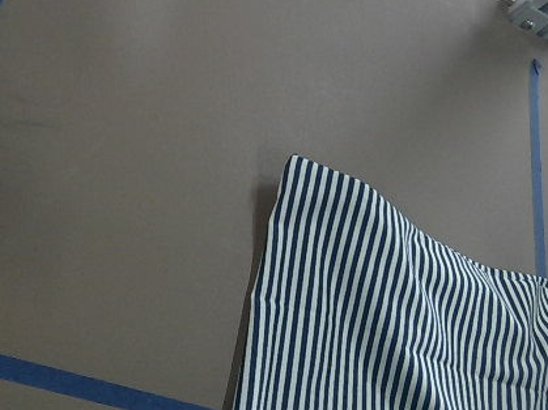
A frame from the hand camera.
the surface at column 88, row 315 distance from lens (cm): 29.3
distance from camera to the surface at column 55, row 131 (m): 0.317
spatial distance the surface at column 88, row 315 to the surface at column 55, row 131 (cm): 9.9
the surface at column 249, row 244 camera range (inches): 13.7
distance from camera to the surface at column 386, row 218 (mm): 365
